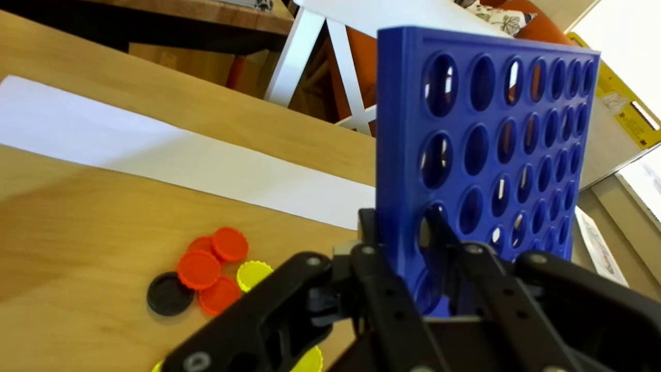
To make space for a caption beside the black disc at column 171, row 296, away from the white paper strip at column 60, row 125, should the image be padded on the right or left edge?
right
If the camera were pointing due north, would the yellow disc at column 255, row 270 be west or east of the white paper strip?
east
